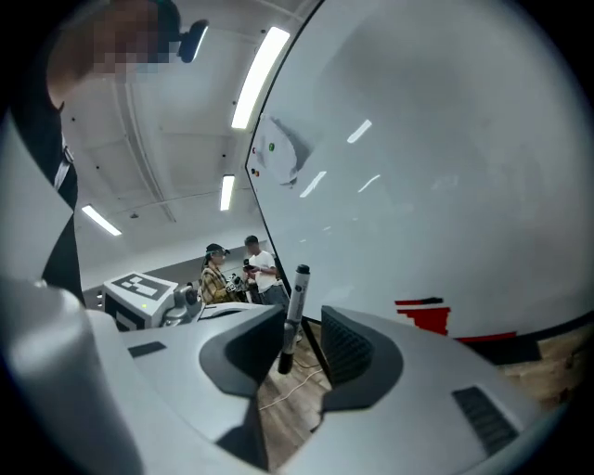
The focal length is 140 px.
which of the marker located at (294, 302) and the point at (417, 157) does the camera see from farther away
Answer: point at (417, 157)
Compare the depth of the point at (239, 243) and the point at (268, 183); which is closer to the camera?
Answer: point at (268, 183)
Say how far the point at (268, 183) is from the marker located at (294, 302). In cm, please.
Answer: 56.6
Is the point at (308, 215) less than 19 cm from the camera? Answer yes or no.
Answer: no
Tell me the distance from the viewpoint to the point at (282, 189). In cm, please.
Answer: 49.8
Distance from camera to the point at (264, 289): does it exceed 100 cm? Answer yes or no.
Answer: yes
Tell me how far into the scene the point at (173, 237) sits, measured from the camera. In cm, please.
Answer: 288.3
